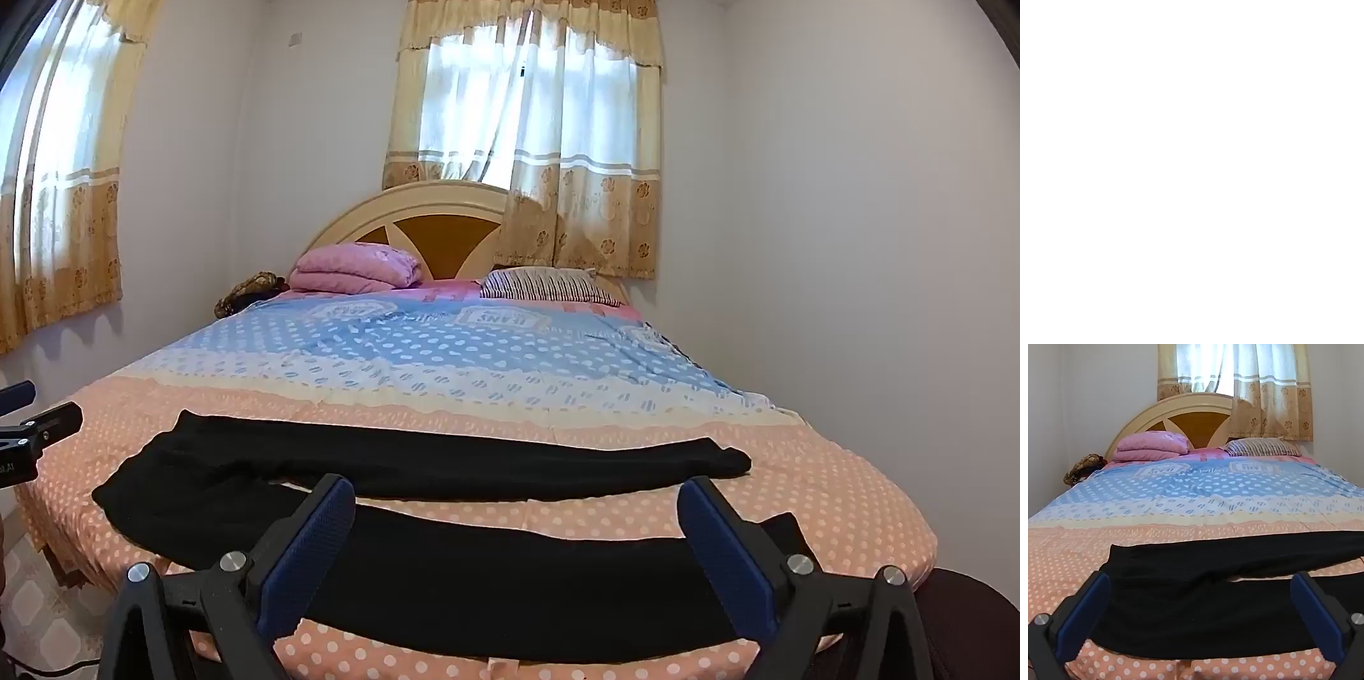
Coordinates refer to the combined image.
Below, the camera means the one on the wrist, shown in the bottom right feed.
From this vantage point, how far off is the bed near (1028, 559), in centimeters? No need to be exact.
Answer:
45cm
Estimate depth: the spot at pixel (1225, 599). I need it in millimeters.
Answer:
330mm
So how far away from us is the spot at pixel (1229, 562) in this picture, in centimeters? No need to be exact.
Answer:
41cm
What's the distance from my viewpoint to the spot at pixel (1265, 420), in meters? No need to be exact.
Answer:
1.78m
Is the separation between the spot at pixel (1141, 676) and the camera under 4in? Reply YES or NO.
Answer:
NO
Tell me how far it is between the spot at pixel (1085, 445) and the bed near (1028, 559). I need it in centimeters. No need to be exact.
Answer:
190cm
